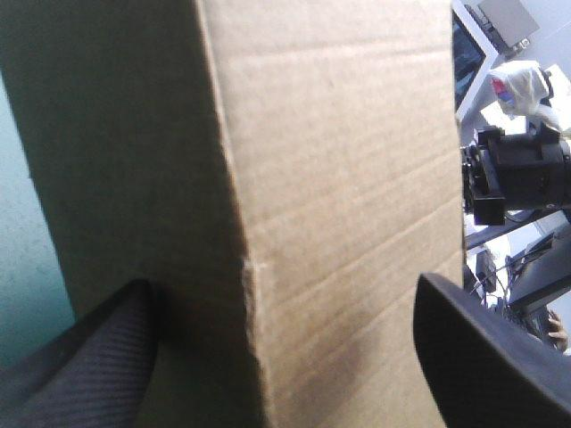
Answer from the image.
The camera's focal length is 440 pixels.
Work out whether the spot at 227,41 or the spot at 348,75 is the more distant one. The spot at 348,75
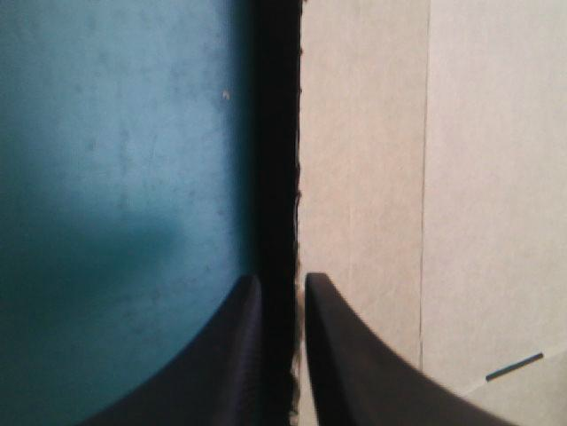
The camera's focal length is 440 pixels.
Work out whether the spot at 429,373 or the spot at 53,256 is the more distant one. The spot at 429,373
